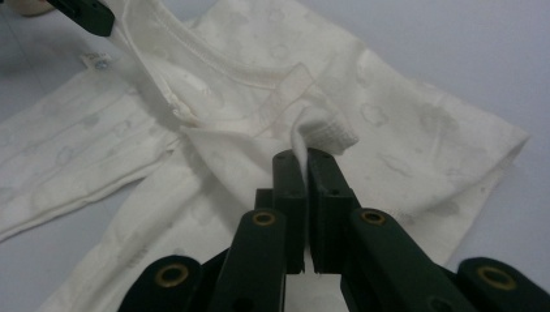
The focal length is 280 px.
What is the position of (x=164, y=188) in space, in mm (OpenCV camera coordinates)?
(-61, 18, 156)

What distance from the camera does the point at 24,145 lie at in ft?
0.669

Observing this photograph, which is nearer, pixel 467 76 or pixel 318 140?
pixel 318 140

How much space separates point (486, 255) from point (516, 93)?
119 millimetres

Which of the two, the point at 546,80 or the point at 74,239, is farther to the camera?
the point at 546,80

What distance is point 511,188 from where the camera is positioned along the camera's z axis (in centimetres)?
14.8

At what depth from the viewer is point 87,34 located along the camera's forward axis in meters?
0.281

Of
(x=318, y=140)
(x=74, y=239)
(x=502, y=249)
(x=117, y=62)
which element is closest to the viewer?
(x=318, y=140)

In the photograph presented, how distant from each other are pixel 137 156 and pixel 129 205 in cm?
4.1

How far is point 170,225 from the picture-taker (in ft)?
0.468

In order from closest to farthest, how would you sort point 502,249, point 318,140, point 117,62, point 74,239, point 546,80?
point 318,140, point 502,249, point 74,239, point 546,80, point 117,62

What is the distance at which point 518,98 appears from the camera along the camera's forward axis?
0.184 metres

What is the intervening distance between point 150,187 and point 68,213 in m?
0.055

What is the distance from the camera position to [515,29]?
0.723 ft

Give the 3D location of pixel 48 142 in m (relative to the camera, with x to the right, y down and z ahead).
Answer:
(-0.163, -0.009, 0.202)

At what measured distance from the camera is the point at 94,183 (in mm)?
176

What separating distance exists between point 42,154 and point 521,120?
31.7cm

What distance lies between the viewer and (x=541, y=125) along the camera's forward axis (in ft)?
0.560

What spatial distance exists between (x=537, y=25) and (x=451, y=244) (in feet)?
0.700

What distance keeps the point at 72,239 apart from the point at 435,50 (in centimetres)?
27.6

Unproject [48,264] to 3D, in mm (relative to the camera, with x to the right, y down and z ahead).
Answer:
(-121, 58, 150)

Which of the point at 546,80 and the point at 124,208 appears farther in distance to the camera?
the point at 546,80

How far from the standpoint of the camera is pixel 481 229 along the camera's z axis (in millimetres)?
137
